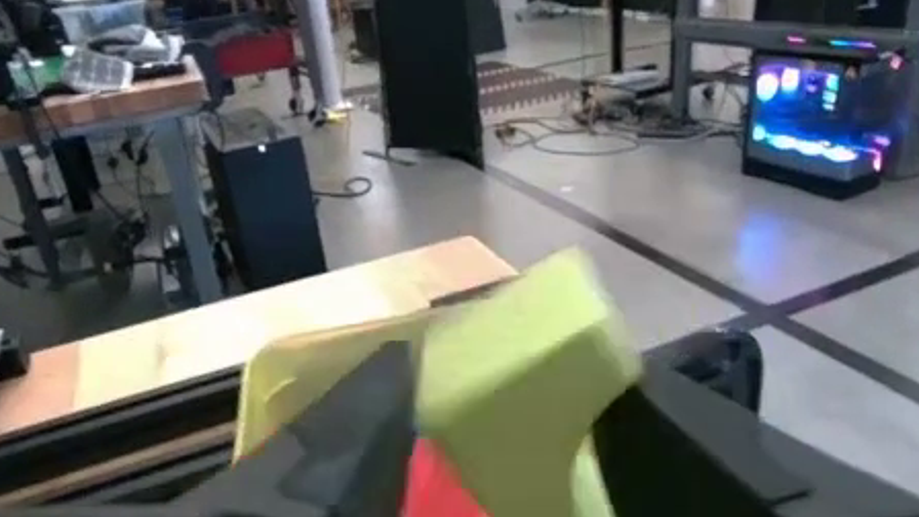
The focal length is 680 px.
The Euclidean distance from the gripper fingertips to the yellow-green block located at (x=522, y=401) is 0.026 m.
